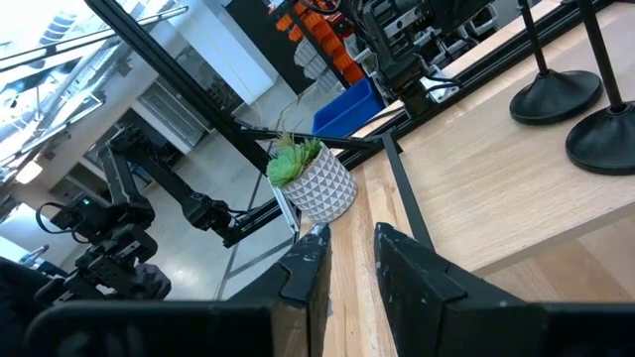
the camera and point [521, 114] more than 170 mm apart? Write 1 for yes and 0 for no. 1
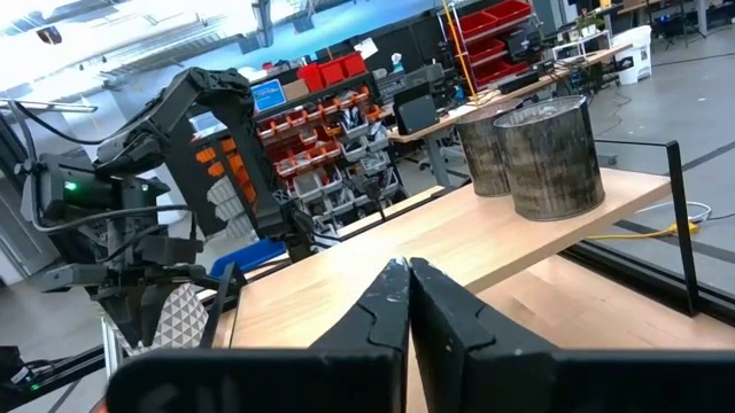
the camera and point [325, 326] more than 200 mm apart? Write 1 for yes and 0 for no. 1
